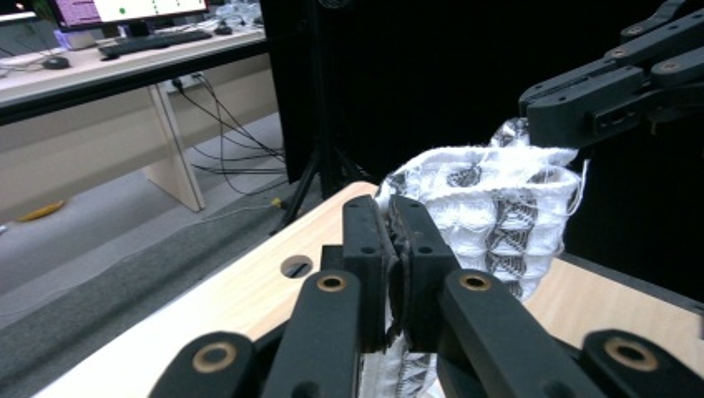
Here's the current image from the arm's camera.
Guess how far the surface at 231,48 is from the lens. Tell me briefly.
1110 mm, roughly.

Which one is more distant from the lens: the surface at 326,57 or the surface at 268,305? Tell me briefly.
The surface at 326,57 is further.

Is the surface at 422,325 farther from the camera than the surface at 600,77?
No.

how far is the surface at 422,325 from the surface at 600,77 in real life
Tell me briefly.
~128 mm

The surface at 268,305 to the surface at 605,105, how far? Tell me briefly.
Best guess: 448 mm.

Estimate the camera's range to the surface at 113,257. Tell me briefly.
Somewhere near 1486 mm.

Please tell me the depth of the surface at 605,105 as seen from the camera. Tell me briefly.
Roughly 134 mm from the viewpoint.

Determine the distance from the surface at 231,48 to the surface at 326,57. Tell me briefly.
They're about 369 mm apart.

